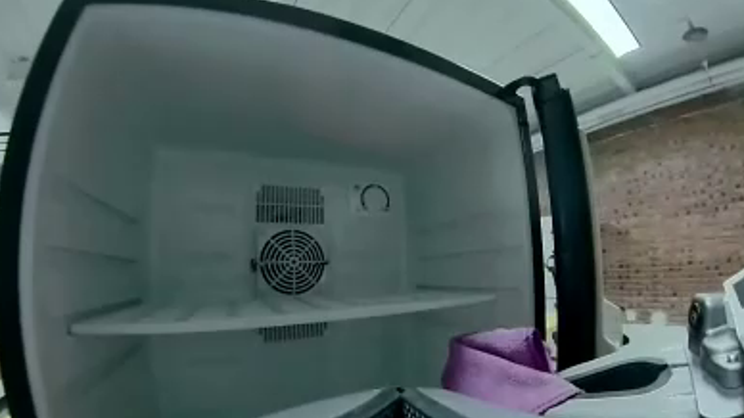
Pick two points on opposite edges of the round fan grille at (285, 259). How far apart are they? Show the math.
True span ≈ 7.9 cm
Edges: (262, 252), (322, 272)
Span in the image = √((322 - 262)² + (272 - 252)²) = 63 px
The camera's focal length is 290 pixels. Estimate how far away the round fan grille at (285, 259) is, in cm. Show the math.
Depth = focal length · true span / span in the image = 290 · 7.9 / 63 = 36.4 cm
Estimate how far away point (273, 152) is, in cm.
33.9
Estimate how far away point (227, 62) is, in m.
0.17
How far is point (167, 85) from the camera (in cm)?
18.0
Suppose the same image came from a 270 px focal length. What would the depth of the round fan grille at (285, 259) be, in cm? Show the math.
Depth = focal length · true span / span in the image = 270 · 7.9 / 63 = 33.9 cm
